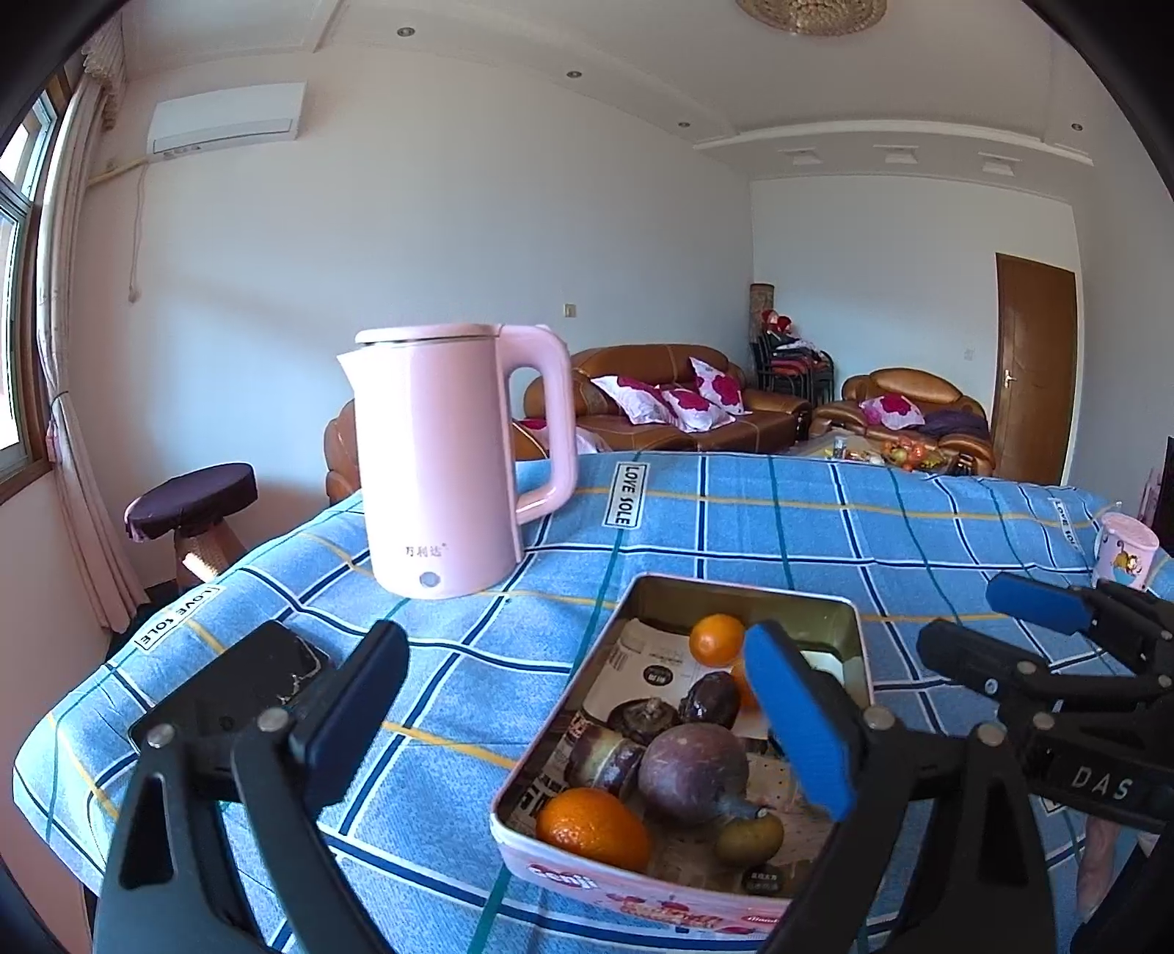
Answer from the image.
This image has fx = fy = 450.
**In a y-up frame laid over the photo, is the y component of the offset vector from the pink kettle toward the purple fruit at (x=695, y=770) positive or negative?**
negative

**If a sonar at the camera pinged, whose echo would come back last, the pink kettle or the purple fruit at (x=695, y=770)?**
the pink kettle

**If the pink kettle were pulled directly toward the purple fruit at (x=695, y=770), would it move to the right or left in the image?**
right

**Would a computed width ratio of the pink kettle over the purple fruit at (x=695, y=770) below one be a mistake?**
yes

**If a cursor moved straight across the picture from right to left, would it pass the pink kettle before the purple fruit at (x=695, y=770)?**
no

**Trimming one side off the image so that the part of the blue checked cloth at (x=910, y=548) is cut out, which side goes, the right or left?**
right

